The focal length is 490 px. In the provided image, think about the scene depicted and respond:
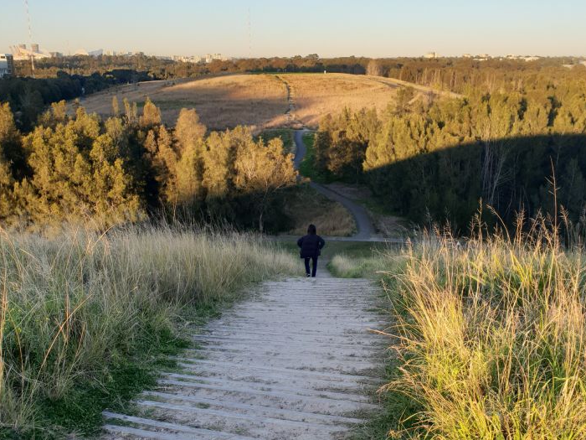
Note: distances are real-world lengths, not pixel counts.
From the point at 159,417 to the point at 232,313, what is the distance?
2.65m

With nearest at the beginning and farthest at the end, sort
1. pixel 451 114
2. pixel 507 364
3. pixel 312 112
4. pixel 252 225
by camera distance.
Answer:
pixel 507 364
pixel 252 225
pixel 451 114
pixel 312 112

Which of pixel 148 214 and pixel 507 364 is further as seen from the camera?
pixel 148 214

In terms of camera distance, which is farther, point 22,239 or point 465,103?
point 465,103

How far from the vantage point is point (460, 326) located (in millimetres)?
3443

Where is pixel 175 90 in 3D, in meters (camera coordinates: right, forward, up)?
(-19.02, 80.13, 20.85)

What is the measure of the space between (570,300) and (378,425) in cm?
183

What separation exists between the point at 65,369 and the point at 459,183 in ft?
118

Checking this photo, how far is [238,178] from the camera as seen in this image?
115ft

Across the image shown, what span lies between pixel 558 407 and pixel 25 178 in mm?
35300

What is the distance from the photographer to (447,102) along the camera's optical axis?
46012 millimetres

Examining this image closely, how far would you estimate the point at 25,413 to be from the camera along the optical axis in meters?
2.84

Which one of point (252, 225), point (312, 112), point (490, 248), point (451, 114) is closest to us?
point (490, 248)

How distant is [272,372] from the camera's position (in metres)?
3.74

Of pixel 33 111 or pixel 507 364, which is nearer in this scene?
pixel 507 364

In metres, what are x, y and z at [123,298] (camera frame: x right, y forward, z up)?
(-1.56, 4.58, -0.73)

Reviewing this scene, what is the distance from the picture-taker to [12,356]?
3.24 m

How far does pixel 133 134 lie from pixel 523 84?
49579 millimetres

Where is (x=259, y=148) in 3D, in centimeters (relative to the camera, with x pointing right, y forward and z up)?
(-249, 3637, 523)

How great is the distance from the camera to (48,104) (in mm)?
64703

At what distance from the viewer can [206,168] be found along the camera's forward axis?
35.3m

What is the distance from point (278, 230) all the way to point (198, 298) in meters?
30.6

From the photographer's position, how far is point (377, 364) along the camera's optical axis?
3835mm
